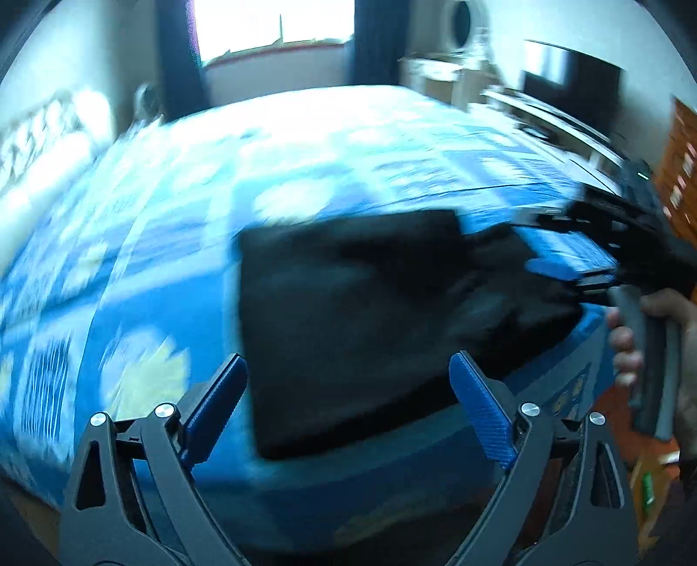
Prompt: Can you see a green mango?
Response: No

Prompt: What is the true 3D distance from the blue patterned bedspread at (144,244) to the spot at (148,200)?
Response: Approximately 0.192 meters

